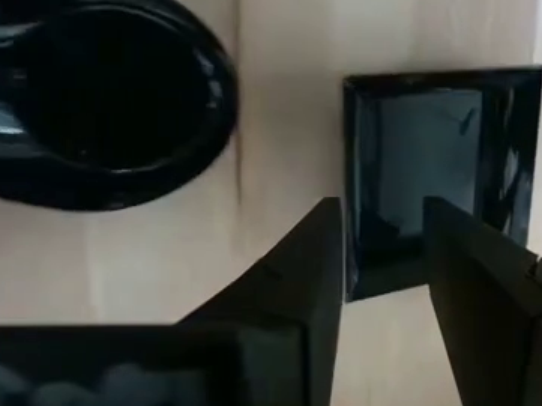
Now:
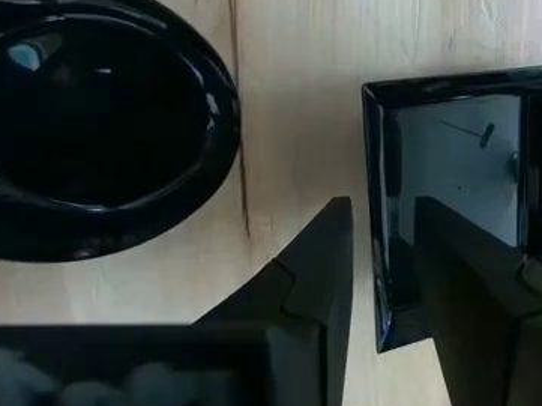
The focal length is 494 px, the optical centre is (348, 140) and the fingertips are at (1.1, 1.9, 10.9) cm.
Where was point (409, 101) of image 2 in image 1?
[386, 92]
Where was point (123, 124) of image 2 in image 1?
[141, 100]
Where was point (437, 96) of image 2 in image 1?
[410, 89]
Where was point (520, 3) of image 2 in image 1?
[485, 11]
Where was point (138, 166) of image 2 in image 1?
[151, 136]
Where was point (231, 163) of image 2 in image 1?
[228, 137]
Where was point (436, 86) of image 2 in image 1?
[410, 80]
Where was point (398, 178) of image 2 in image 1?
[373, 158]
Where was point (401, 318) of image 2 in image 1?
[368, 274]
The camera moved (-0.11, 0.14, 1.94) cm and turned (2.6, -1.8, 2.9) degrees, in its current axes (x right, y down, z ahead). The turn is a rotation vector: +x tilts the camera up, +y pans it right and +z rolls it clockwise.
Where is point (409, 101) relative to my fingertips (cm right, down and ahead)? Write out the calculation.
Same point in image 1: (386, 92)
Lens distortion: small
Corrected for the turn = (386, 92) rotated by (-2.6, 1.8, -2.9) degrees = (400, 112)
Parallax in y = 112 − 101 = 11 px
Pixels from centre = 112 − 140 = -28 px
Depth = (focal length × move down − pixels from centre × move ahead) / parallax = (494 × 0.14 − (-28) × 1.94) / 11 = (69.16 − (-54.32)) / 11 = 123.48 / 11 = 11.2 cm
Right of the camera = (x − centre x) × depth / focal length = (409 − 348) × 11.2 / 494 = 1.4 cm
Down from the camera = (y − centre y) × depth / focal length = (101 − 140) × 11.2 / 494 = -0.9 cm
Offset = (right, down, depth) − fingertips = (1.4, -0.9, 11.2) − (1.1, 1.9, 10.9) = (0.3, -2.8, 0.3) cm
Would closing now pinch that exact spot? no
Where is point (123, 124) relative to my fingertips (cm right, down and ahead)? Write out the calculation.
Same point in image 1: (141, 100)
Lens distortion: small
Corrected for the turn = (141, 100) rotated by (-2.6, 1.8, -2.9) degrees = (158, 133)
Parallax in x = 158 − 123 = 35 px
Pixels from centre = 158 − 348 = -190 px
Depth = (focal length × move right − pixels from centre × move ahead) / parallax = (494 × (-0.11) − (-190) × 1.94) / 35 = (-54.34 − (-368.6)) / 35 = 314.26 / 35 = 9.0 cm
Right of the camera = (x − centre x) × depth / focal length = (123 − 348) × 9.0 / 494 = -4.1 cm
Down from the camera = (y − centre y) × depth / focal length = (124 − 140) × 9.0 / 494 = -0.3 cm
Offset = (right, down, depth) − fingertips = (-4.1, -0.3, 9.0) − (1.1, 1.9, 10.9) = (-5.2, -2.2, -1.9) cm
Would closing now pinch that exact spot? no
